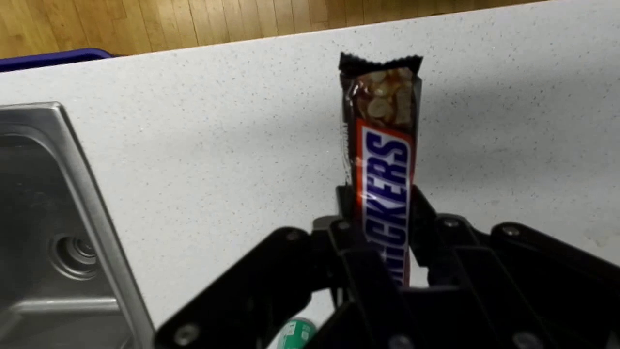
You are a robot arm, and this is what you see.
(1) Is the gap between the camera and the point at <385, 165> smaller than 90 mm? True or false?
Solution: False.
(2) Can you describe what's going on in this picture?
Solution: A black gripper is holding a wrapped Snickers bar above a white speckled countertop. A metal sink is on the left, and a small part of something green peeks out near the bottom. Wooden flooring is visible beyond the edge of the counter.
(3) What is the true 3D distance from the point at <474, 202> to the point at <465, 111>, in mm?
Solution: 123 mm.
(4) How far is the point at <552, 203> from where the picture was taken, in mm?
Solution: 447 mm.
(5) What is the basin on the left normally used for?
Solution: It is a sink, normally used for washing things such as dishes or hands.
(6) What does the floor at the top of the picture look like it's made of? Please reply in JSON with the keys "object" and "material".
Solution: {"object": "floor", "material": "wood"}
